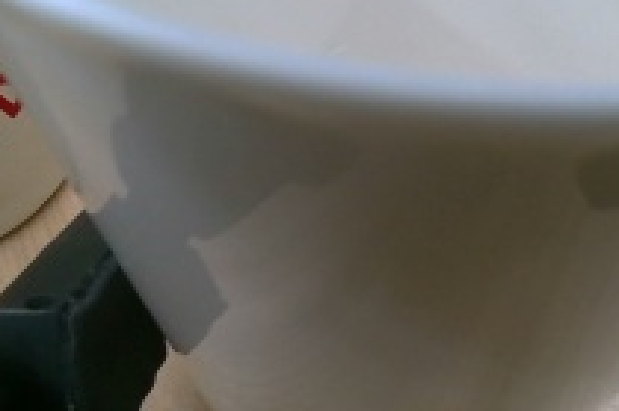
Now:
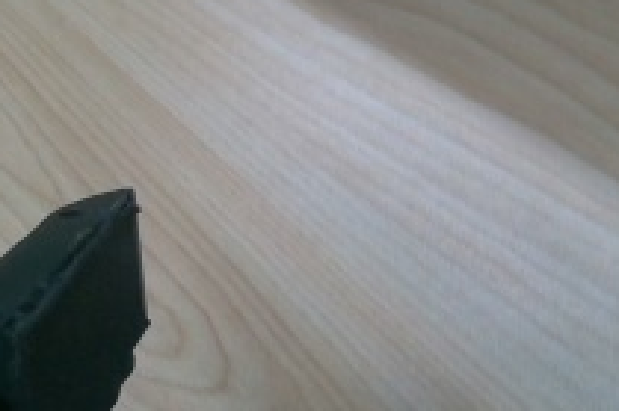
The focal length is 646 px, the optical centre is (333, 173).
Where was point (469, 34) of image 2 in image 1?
out of view
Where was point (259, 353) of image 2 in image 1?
out of view
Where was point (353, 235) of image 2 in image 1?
out of view
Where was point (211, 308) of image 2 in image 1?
out of view
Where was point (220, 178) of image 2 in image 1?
out of view
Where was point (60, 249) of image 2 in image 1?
on the gripper
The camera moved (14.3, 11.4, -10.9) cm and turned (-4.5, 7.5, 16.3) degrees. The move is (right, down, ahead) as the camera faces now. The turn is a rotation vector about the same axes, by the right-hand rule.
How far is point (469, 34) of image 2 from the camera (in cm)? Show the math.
Match in image 1: out of view, so can't triangulate
Depth ≈ 19.1 cm
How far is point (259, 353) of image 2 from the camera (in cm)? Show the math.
Match in image 1: out of view, so can't triangulate
Depth ≈ 14.4 cm
